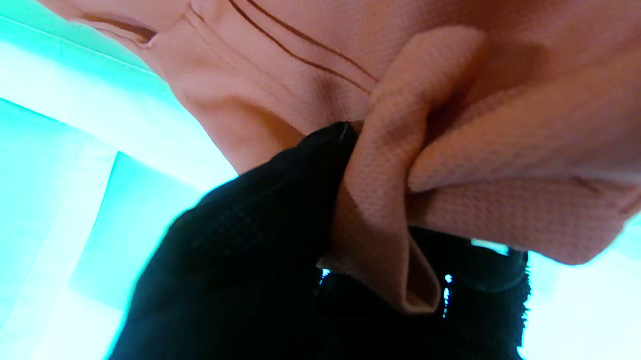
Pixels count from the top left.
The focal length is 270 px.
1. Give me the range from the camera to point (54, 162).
24.9cm
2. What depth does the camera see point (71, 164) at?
25.0cm
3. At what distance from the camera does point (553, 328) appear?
24.0cm
